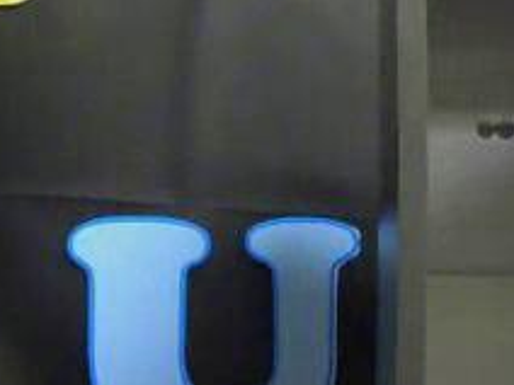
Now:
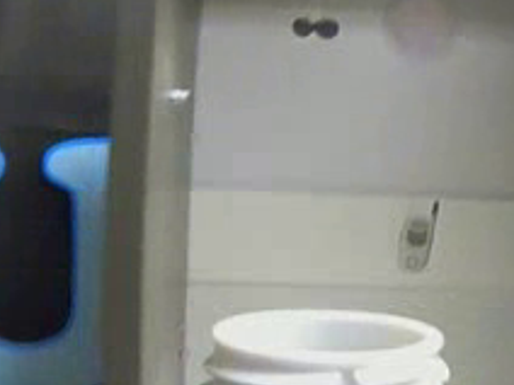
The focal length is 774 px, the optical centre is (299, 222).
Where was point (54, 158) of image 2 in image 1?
[256, 236]
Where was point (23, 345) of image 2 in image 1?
out of view
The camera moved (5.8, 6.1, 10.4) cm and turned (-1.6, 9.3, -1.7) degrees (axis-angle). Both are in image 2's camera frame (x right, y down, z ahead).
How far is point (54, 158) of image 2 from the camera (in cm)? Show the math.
Match in image 1: (256, 236)
Lens distortion: too large to triangulate
Estimated depth ≈ 71.4 cm
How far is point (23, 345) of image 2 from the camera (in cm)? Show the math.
Match in image 1: out of view, so can't triangulate
Estimated depth ≈ 69.8 cm
